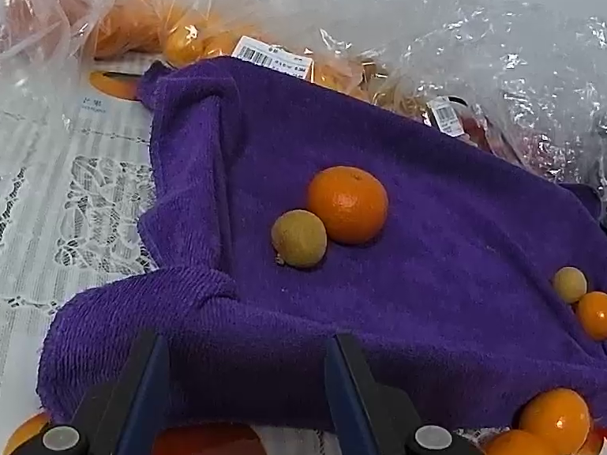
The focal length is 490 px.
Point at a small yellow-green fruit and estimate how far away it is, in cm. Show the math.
Location: (298, 237)
Opposite edges: (299, 209), (299, 268)
Size in pixels = 268 - 209 = 59 px
Physical size: about 2.6 cm
Distance = focal length * physical size / size in pixels = 490 * 2.6 / 59 = 21.6 cm
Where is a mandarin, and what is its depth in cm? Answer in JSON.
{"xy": [347, 204], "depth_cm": 22.9}
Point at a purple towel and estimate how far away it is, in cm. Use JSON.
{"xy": [413, 227], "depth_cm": 27.8}
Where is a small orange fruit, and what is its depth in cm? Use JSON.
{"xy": [596, 314], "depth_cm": 24.3}
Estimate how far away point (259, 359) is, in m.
0.142
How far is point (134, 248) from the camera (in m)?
0.198
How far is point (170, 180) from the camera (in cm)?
20.7
